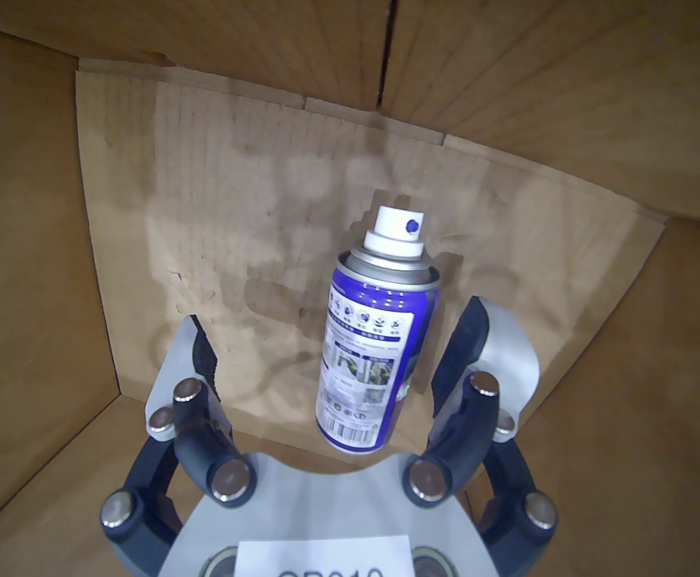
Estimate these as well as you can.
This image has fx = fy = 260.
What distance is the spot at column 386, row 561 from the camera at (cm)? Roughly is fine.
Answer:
5 centimeters.
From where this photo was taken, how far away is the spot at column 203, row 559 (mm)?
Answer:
54 millimeters.
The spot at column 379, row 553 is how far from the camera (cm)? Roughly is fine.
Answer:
5 centimeters.
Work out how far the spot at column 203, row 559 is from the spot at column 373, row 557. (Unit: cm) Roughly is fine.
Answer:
4 centimeters.
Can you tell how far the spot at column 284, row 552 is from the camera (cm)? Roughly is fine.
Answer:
5 centimeters.
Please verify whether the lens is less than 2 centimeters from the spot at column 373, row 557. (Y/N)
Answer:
N.
